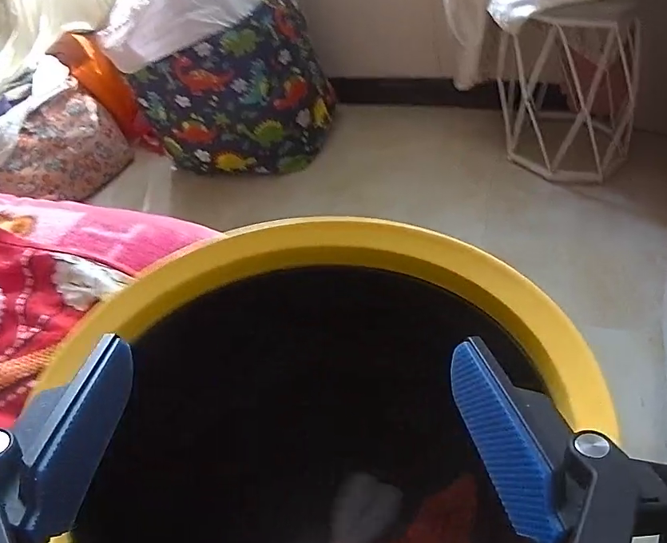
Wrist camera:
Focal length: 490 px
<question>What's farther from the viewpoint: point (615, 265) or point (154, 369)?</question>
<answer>point (615, 265)</answer>
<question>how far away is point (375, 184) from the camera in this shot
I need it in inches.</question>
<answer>47.7 inches</answer>
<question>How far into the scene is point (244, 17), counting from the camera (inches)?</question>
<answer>39.5 inches</answer>
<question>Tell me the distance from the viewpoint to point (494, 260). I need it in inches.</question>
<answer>9.9 inches</answer>
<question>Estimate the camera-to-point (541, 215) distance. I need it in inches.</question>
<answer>39.9 inches</answer>
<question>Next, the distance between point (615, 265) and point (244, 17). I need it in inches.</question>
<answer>38.1 inches</answer>
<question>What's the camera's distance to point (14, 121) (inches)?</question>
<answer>45.5 inches</answer>
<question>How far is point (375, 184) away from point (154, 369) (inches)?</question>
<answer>39.5 inches</answer>
